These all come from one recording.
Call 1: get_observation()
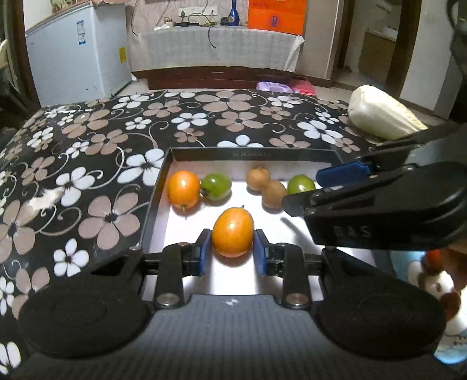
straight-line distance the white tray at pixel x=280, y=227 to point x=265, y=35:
1.57 metres
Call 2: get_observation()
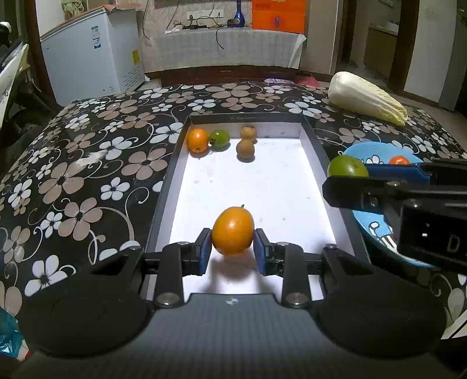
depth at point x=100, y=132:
0.38 metres
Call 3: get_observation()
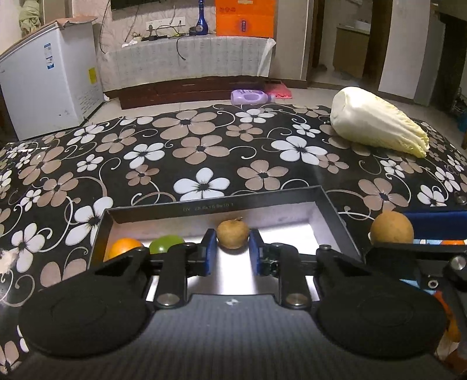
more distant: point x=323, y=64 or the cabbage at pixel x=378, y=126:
point x=323, y=64
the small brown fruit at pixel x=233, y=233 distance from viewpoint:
0.16 metres
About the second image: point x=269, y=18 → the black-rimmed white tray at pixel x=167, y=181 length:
1.70 metres
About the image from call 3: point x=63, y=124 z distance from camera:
1.28 metres
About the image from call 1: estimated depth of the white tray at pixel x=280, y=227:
0.19 metres
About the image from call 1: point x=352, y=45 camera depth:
2.48 metres
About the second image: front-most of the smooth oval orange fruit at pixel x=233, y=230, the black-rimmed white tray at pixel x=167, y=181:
the smooth oval orange fruit
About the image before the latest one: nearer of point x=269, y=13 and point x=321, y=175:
point x=321, y=175
